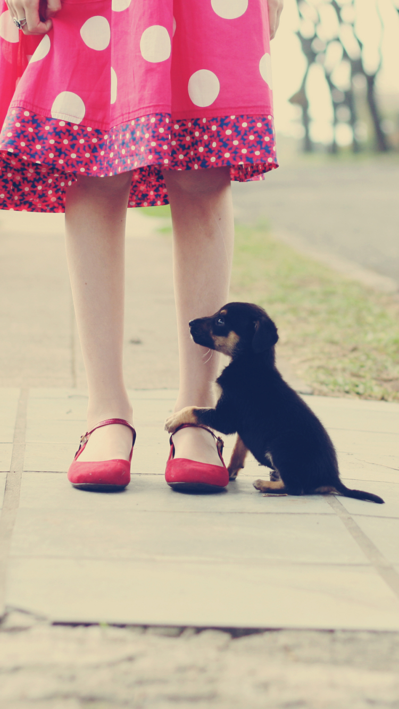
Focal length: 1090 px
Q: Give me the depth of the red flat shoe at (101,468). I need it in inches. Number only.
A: 59.0
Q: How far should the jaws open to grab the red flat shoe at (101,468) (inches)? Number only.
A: 3.3
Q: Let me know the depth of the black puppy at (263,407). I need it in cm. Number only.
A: 158.2
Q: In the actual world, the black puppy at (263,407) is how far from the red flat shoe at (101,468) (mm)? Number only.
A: 253
